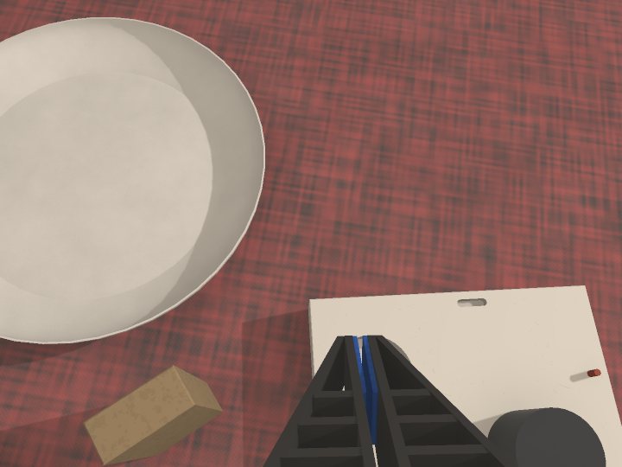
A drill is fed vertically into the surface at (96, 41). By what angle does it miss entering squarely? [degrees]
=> 34
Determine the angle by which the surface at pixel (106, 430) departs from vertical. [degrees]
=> 90
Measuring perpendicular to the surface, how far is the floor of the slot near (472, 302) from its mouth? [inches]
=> 0.2
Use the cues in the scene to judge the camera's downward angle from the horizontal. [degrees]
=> 69
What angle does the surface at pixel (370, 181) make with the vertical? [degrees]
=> 90
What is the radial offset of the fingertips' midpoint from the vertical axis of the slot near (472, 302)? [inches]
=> 5.0
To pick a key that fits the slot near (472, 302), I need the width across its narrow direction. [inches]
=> 0.2
